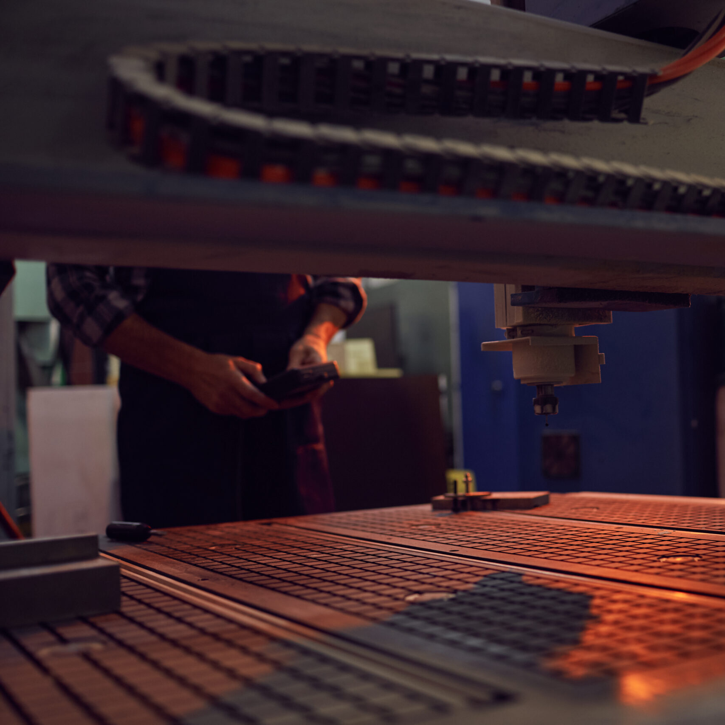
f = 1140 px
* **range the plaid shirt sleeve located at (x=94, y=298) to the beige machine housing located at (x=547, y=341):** 0.88 metres
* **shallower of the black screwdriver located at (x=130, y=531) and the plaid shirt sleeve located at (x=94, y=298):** The black screwdriver
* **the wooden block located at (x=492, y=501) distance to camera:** 1.93 metres
